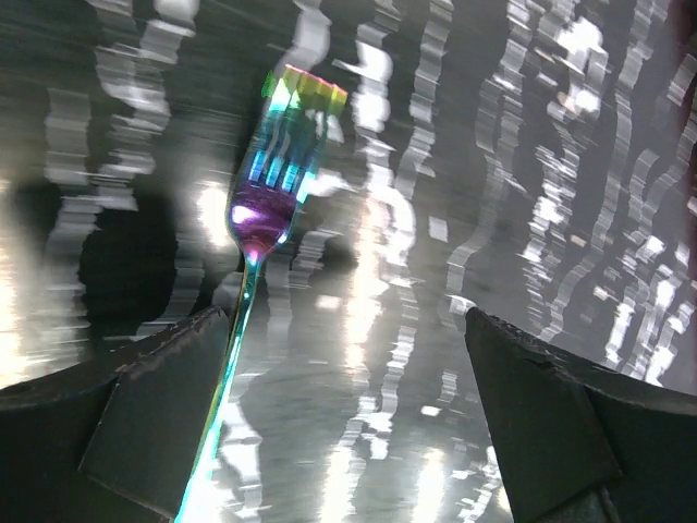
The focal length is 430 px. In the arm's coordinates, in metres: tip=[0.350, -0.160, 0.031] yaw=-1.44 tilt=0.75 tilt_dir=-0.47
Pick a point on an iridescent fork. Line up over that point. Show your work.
Iridescent fork: at (284, 155)
Where the gripper would land: (317, 299)
Gap right in the image ≈ -0.014 m
Gap up in the image ≈ 0.055 m
Image right, in the arm's axes = (cos(yaw), sin(yaw)) = (cos(-1.44), sin(-1.44)) = (0.130, -0.991)
Image up, in the arm's axes = (-sin(yaw), cos(yaw)) = (0.991, 0.130)
Move = gap right × image right + gap up × image up = -0.014 × (0.130, -0.991) + 0.055 × (0.991, 0.130) = (0.053, 0.021) m
New position = tip + move = (0.350, -0.160) + (0.053, 0.021) = (0.403, -0.139) m
Length of the move = √(0.053² + 0.021²) = 0.057 m
Already lined up (within 0.02 m)? 0.057 ≥ 0.02, so no
